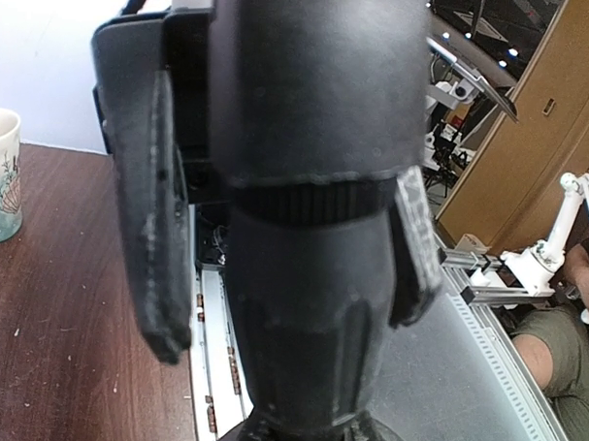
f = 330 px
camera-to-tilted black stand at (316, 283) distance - 0.047m
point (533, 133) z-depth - 2.035m
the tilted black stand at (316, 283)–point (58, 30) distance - 0.652m
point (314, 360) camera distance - 0.051m
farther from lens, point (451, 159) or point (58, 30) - point (451, 159)
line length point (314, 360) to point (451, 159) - 4.050m
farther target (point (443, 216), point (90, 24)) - point (443, 216)
